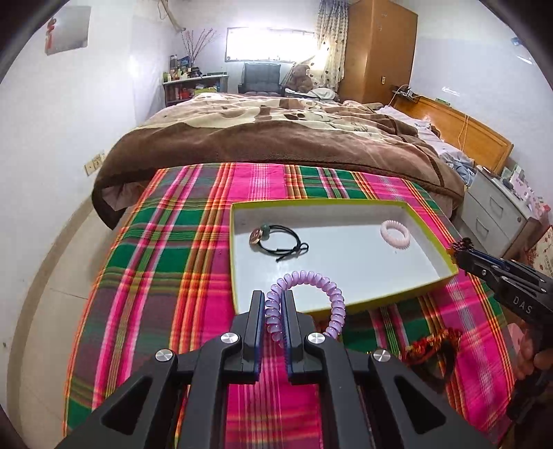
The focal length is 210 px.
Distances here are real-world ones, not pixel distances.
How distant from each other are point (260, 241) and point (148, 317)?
0.494 ft

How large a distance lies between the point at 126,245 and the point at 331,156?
0.674 meters

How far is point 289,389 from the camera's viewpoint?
0.466 ft

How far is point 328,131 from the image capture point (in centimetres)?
83.8

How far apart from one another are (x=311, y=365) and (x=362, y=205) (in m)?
0.269

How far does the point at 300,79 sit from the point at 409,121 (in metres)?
1.476

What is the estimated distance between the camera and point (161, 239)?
0.246 metres

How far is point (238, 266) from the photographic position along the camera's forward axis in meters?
0.227

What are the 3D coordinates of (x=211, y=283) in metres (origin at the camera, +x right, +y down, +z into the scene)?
(-0.064, 0.043, 0.209)

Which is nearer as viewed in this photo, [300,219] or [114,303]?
[114,303]

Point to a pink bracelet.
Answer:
[395,235]

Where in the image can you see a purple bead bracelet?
(325, 293)

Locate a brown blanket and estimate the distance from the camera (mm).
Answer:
(276, 138), 695 mm

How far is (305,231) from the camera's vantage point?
10.69 inches

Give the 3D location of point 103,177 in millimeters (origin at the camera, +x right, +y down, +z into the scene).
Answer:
(-625, -238, 568)

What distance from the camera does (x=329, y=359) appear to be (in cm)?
6.4

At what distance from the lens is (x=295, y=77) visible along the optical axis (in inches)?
79.60

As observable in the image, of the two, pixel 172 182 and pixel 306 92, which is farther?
pixel 306 92

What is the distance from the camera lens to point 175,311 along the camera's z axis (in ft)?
0.595

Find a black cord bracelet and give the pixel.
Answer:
[280, 240]

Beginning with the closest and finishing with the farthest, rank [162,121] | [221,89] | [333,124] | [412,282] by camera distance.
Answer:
[412,282] < [162,121] < [333,124] < [221,89]
